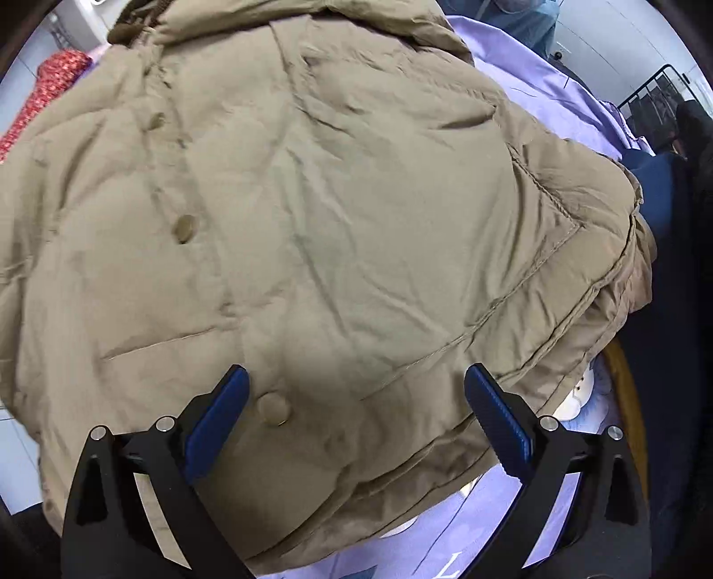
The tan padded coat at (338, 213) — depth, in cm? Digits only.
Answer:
14
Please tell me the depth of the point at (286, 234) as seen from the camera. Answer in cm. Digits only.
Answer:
13
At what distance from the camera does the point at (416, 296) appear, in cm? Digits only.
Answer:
14
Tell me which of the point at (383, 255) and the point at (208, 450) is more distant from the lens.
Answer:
point at (383, 255)
